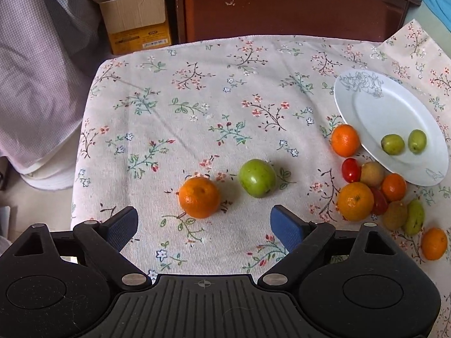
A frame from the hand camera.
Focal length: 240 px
Input: Set the gripper width for the orange at column 198, row 195: how wide is it? Roughly is fine.
Output: 3 centimetres
Input: What's the minimum gripper opening that fits around the rounder green fruit at column 257, row 176? Roughly is fine.
Output: 3 centimetres
